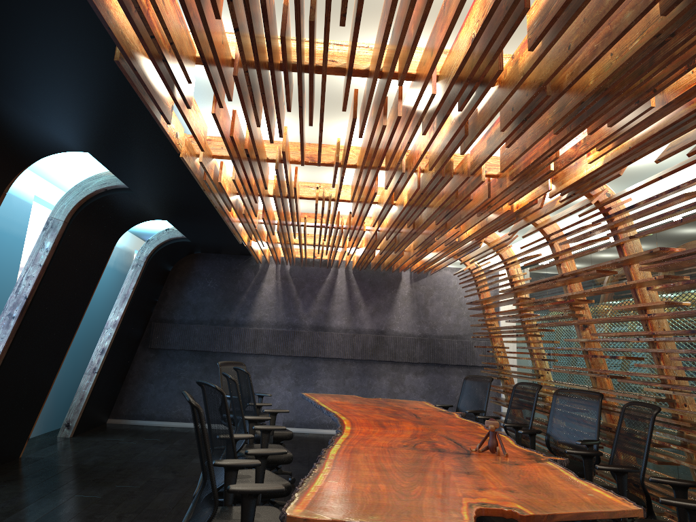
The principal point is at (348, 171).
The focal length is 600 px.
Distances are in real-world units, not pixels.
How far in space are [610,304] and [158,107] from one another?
644 centimetres

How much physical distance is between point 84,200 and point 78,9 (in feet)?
13.5

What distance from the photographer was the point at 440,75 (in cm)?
350

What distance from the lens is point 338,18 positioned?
152 inches

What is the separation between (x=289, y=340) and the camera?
11.0 metres

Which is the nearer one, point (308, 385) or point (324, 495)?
point (324, 495)

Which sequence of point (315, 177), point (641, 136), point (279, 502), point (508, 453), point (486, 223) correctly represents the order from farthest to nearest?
1. point (315, 177)
2. point (486, 223)
3. point (279, 502)
4. point (508, 453)
5. point (641, 136)

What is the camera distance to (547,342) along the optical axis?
278 inches

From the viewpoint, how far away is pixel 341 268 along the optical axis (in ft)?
37.4

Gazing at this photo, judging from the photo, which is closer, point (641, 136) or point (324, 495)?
point (324, 495)

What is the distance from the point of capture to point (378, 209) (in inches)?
260

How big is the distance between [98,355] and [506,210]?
671 cm

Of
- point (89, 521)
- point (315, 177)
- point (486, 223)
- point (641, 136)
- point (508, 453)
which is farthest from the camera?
point (315, 177)

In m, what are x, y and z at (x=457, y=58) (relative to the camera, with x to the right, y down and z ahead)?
(0.56, -0.58, 3.07)

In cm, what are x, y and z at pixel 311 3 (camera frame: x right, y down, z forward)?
(-16, -75, 267)

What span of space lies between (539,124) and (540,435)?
25.0 feet

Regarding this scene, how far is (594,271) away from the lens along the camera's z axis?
554cm

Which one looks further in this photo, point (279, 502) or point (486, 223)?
point (486, 223)

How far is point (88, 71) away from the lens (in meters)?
3.62

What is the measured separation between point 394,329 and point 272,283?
95.9 inches

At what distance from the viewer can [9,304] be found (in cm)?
615

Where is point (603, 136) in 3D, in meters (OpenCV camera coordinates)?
(1.68, -0.23, 3.90)

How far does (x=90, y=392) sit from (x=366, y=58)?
26.1 ft
